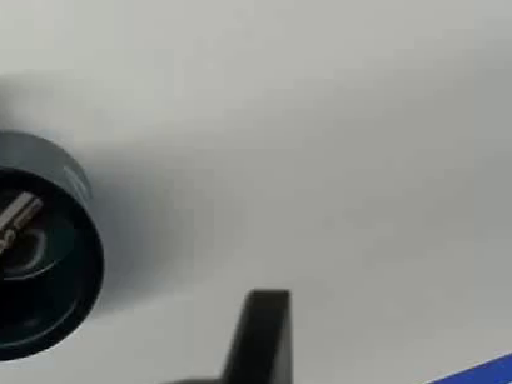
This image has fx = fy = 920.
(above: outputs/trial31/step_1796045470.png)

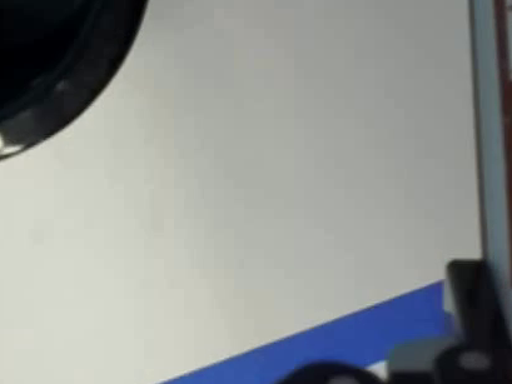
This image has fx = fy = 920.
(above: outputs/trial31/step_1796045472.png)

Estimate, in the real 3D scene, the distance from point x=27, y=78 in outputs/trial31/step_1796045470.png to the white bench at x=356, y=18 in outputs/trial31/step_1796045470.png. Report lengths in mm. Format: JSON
{"estimate_mm": 192}
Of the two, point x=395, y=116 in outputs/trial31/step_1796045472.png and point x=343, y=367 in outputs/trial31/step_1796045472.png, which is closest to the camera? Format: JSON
{"estimate": "point x=343, y=367 in outputs/trial31/step_1796045472.png"}
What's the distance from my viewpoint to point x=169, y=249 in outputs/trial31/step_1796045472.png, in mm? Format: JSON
{"estimate_mm": 320}
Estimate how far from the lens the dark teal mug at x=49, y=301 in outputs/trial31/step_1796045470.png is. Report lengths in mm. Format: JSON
{"estimate_mm": 503}
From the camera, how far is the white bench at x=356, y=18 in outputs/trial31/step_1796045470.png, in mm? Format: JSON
{"estimate_mm": 551}
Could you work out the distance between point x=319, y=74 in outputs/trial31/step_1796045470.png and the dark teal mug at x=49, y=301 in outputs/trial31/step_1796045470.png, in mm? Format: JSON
{"estimate_mm": 204}
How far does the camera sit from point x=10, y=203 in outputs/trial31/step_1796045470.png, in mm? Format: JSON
{"estimate_mm": 522}
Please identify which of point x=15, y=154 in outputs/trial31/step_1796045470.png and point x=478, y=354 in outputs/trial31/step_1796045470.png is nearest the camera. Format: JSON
{"estimate": "point x=15, y=154 in outputs/trial31/step_1796045470.png"}
